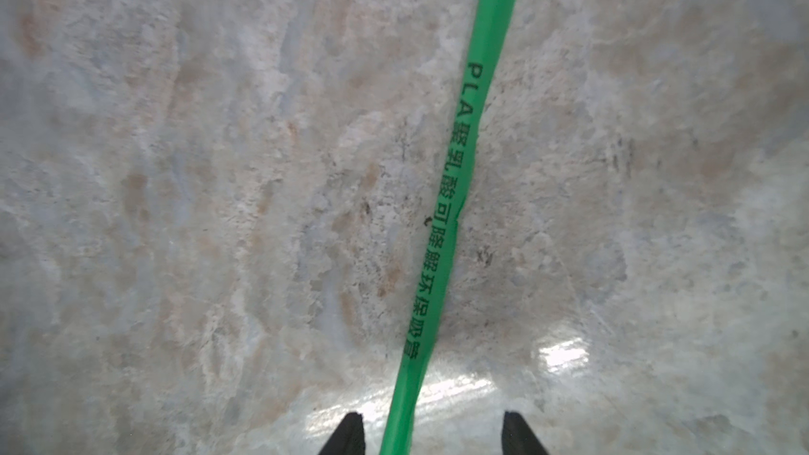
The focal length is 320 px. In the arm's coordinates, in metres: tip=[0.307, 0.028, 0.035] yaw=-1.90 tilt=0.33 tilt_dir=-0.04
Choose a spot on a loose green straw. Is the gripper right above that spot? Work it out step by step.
Loose green straw: at (450, 219)
Spot straight below the gripper: (448, 384)
Offset right in the picture ≈ 0.001 m
Offset up in the picture ≈ 0.057 m
Picture right, in the arm's axes = (cos(yaw), sin(yaw)) = (cos(-1.90), sin(-1.90)) = (-0.323, -0.946)
Picture up, in the arm's axes = (-sin(yaw), cos(yaw)) = (0.946, -0.323)
Move = offset right × picture right + offset up × picture up = 0.001 × (-0.323, -0.946) + 0.057 × (0.946, -0.323) = (0.054, -0.019) m
Goal = tip + move = (0.307, 0.028) + (0.054, -0.019) = (0.361, 0.009) m
Distance to move = √(0.054² + (-0.019)²) = 0.057 m
Lined up (within 0.02 m)? 0.057 ≥ 0.02, so no
